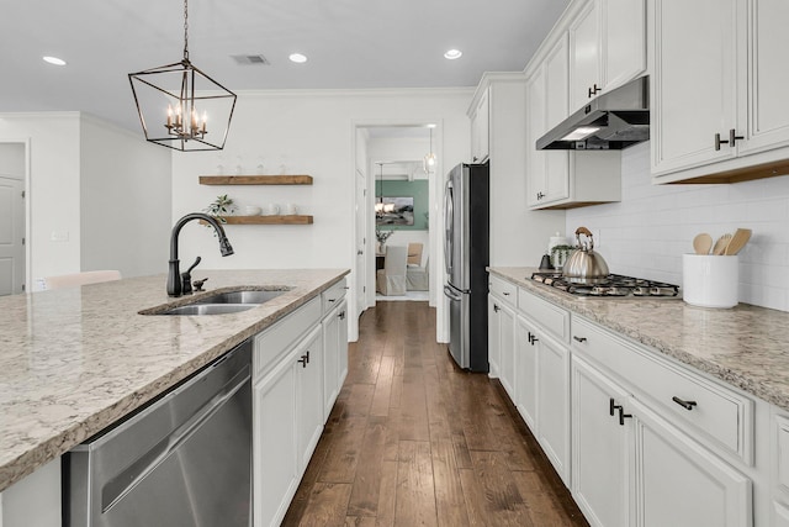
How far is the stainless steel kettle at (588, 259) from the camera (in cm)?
215.6
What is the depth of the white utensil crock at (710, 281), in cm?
149.1
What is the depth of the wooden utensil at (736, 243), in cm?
149.8
